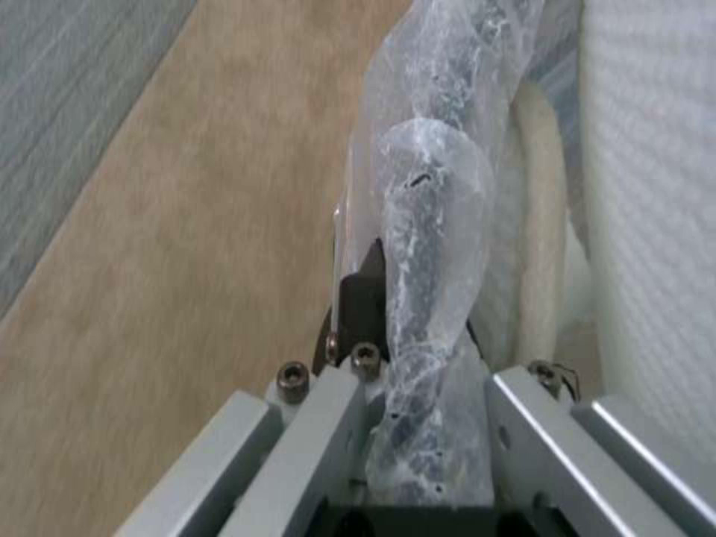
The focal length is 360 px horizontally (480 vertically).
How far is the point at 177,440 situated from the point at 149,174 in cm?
27.6

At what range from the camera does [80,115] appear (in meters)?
0.521

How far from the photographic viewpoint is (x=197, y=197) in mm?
488

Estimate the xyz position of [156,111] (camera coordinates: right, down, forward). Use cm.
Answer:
(-29.6, -17.8, 53.7)

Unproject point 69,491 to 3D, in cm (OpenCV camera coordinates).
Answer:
(-27.7, 16.1, 34.9)

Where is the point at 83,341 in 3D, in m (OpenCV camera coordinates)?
(-0.303, 0.059, 0.402)

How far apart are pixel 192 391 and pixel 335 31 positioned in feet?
1.681

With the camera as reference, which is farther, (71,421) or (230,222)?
(230,222)

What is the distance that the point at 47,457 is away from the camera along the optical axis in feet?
1.170

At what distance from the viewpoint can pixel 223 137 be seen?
1.744 feet

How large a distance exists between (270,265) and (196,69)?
0.300m

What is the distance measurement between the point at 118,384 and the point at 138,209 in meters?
0.175

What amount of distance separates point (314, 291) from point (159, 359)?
0.184 metres

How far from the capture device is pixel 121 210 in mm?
468

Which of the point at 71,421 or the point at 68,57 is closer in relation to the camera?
the point at 71,421

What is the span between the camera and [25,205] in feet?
1.504

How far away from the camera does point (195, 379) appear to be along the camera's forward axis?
40.2 cm

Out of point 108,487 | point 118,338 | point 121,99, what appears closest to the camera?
point 108,487

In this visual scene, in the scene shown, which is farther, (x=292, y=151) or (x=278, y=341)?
(x=292, y=151)

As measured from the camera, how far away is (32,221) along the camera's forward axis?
0.450 meters

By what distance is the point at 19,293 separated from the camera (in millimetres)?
414

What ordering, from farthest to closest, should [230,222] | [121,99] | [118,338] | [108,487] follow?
[121,99]
[230,222]
[118,338]
[108,487]

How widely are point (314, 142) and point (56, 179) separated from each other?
346 mm
